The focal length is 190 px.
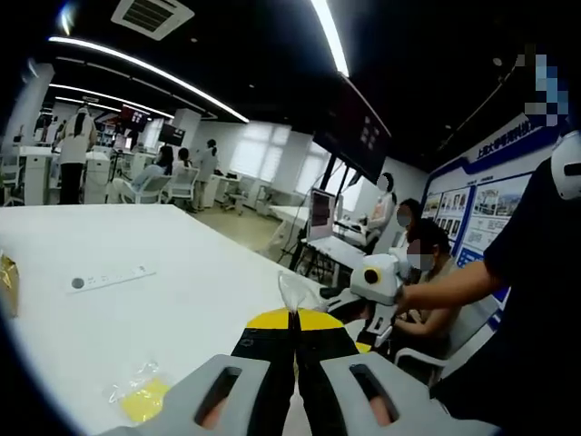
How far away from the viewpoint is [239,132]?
5241mm

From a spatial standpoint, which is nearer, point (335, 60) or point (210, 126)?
point (335, 60)

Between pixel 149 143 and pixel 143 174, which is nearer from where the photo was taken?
pixel 143 174

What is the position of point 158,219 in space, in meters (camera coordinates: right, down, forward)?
(-0.637, 0.006, 0.740)

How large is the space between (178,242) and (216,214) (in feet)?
11.272

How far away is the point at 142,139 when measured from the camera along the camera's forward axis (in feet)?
14.706

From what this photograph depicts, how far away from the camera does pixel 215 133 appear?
5.435 metres

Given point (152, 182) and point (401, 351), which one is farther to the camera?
point (152, 182)

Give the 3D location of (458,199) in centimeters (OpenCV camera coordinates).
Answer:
(229.4, -26.1, 194.2)

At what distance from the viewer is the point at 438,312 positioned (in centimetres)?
58.6

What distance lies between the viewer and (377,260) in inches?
9.68

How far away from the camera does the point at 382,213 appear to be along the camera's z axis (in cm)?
230.2

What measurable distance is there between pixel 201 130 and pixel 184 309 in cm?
679.6

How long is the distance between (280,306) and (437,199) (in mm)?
3608

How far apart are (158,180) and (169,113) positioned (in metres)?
4.892

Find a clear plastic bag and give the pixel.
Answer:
(296, 292)

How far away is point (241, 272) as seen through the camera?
61.0cm

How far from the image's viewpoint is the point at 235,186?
4.757 m
